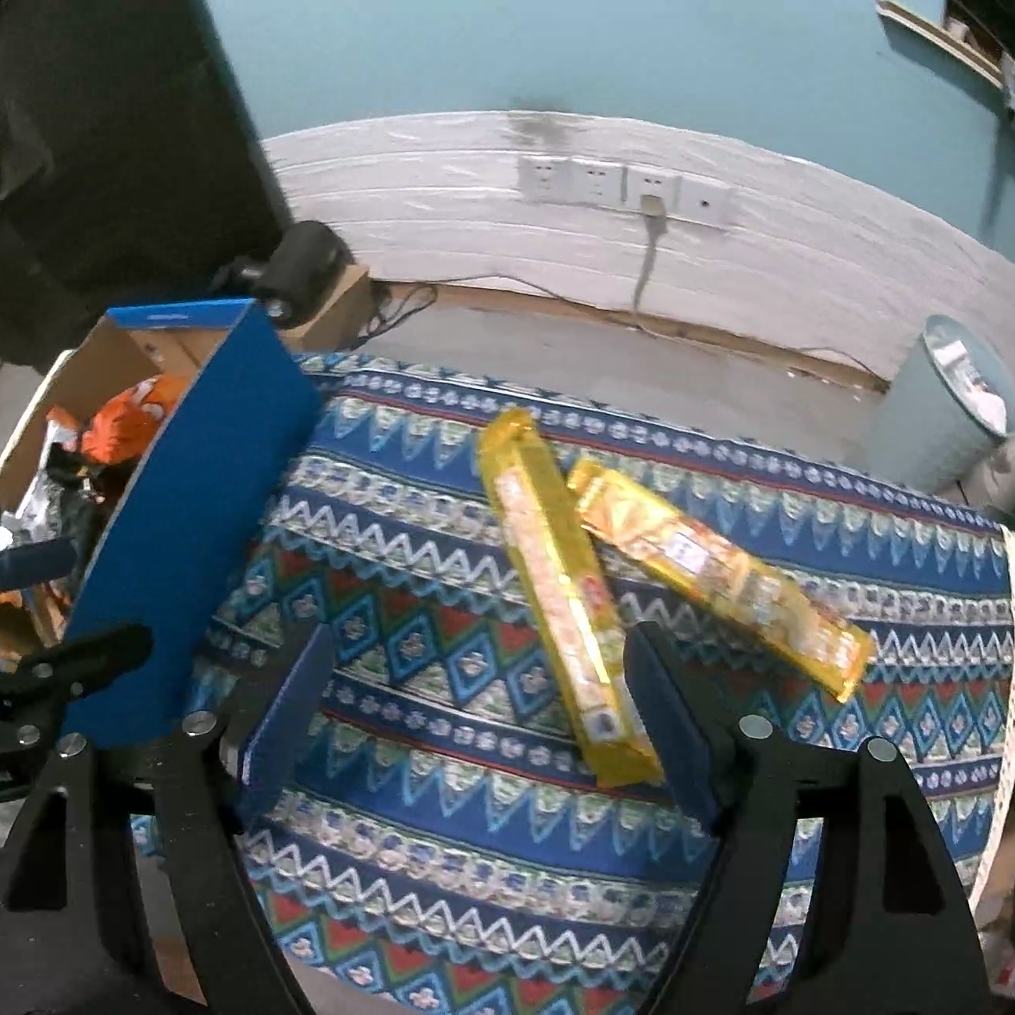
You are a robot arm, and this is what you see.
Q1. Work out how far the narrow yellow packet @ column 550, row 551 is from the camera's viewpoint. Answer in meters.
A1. roughly 0.246 m

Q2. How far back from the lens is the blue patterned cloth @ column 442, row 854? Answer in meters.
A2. roughly 0.214 m

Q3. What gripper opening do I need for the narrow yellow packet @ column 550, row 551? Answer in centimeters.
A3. roughly 4.2 cm

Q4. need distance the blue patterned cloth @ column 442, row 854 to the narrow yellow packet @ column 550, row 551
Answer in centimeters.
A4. roughly 18.0 cm

